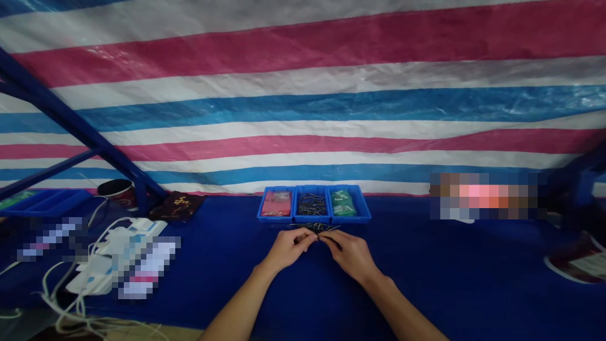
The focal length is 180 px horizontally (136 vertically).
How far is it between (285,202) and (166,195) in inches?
17.77

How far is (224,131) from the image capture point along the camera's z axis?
44.3 centimetres

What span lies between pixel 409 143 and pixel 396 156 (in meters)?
0.069

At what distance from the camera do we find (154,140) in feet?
1.429

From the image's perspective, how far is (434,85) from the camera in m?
0.340

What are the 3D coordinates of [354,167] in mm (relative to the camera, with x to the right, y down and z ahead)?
(153, -11, 549)

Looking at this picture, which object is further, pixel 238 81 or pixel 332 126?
pixel 332 126

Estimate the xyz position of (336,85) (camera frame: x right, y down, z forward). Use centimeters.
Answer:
(6.2, -21.4, 34.4)

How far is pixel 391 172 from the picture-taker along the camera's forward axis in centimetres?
53.7

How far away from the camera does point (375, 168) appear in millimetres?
543

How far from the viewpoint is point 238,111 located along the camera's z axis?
0.411 metres

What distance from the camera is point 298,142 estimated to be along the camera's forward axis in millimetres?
482

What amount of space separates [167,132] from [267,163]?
285 mm

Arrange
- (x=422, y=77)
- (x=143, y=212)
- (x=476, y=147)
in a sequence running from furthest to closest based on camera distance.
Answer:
(x=143, y=212)
(x=476, y=147)
(x=422, y=77)

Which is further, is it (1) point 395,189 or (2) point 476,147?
(1) point 395,189

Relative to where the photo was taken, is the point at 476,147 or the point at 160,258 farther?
the point at 476,147

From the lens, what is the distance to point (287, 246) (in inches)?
15.03

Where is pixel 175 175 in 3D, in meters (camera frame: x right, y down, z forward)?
(-0.419, 0.021, 0.540)

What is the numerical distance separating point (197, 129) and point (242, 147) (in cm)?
12.7

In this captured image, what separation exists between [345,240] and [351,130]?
0.313 metres

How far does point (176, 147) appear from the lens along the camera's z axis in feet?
1.507

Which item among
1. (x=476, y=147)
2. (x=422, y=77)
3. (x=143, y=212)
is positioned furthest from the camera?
(x=143, y=212)

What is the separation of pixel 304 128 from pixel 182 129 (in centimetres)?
31.3
